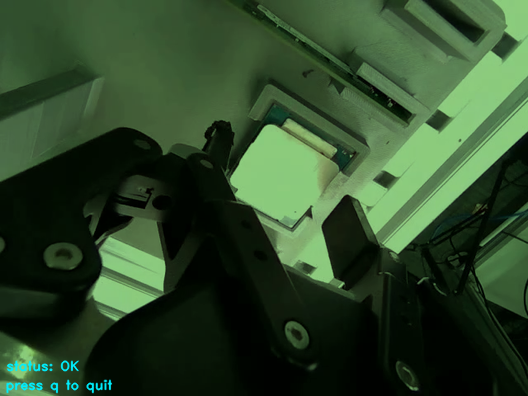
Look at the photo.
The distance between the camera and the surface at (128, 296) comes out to 24.5 centimeters.
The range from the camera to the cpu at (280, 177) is 16.0 centimeters.
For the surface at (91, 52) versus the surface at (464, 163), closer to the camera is the surface at (91, 52).
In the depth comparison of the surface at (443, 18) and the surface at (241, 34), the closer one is the surface at (443, 18).
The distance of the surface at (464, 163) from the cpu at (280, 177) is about 10.0 centimeters.
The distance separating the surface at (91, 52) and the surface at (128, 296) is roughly 17.3 centimeters.
